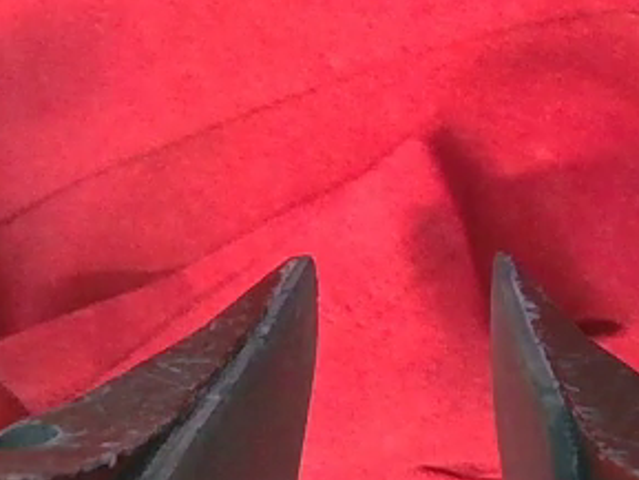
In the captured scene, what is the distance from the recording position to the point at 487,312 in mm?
180

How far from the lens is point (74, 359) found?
0.724 ft

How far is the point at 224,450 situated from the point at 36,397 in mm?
143

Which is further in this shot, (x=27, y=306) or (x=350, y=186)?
(x=27, y=306)

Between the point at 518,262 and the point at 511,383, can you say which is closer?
the point at 511,383

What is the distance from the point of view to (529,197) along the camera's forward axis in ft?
0.572

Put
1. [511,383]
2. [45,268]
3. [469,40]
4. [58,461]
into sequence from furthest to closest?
1. [45,268]
2. [469,40]
3. [511,383]
4. [58,461]

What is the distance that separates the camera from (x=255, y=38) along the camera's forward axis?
0.187 m

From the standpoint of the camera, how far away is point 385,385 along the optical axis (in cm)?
18.9

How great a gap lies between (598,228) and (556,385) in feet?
0.292

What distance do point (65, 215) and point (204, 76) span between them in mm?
57

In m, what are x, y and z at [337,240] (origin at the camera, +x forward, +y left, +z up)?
(0.184, -0.004, 0.000)

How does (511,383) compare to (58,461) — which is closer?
(58,461)

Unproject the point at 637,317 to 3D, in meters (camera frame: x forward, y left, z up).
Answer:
(0.173, -0.065, -0.016)

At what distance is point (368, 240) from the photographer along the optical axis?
180 millimetres

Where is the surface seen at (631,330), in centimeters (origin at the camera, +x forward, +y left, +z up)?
(17.4, -6.4, -1.9)

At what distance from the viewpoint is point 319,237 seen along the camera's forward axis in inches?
7.35

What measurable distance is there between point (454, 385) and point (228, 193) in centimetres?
6.7

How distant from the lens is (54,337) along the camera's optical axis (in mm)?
223

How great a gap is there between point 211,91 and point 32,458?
0.135m

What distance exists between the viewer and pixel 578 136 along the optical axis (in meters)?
0.166

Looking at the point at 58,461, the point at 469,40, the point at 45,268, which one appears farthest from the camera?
the point at 45,268

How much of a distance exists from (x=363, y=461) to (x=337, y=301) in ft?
0.132
